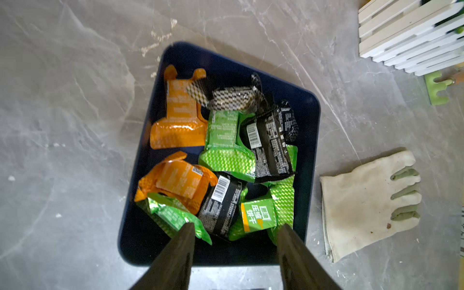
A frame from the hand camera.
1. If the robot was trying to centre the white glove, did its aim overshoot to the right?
No.
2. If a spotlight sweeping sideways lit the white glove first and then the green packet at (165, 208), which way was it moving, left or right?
Left.
